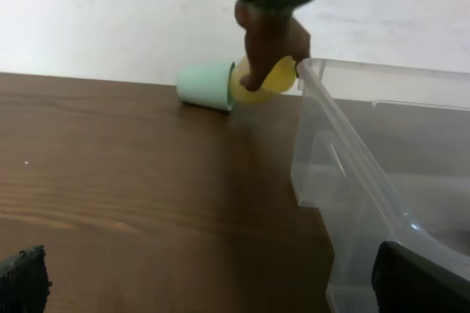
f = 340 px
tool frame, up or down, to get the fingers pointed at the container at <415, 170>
Down.
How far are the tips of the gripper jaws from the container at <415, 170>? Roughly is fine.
Around 0.42 meters.
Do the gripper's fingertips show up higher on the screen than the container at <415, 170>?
No.
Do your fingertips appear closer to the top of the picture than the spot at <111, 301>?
Yes.
